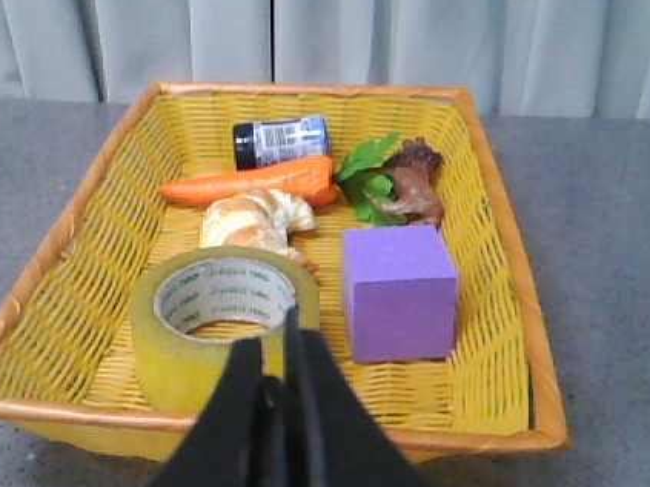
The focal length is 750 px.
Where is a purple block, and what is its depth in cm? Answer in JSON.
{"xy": [398, 291], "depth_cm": 43.3}
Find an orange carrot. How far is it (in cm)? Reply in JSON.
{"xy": [246, 183], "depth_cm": 59.2}
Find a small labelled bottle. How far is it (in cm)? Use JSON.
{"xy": [281, 139], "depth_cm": 62.7}
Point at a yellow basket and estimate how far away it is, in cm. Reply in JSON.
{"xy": [42, 329], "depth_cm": 43.4}
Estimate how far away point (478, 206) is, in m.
0.515
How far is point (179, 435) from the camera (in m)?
0.359
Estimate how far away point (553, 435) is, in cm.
34.2
